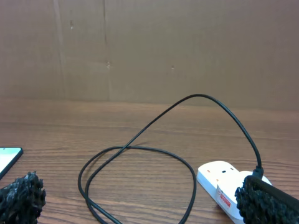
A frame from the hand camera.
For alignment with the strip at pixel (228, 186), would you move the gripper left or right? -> right
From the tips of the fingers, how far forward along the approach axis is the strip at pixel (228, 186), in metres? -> 0.136
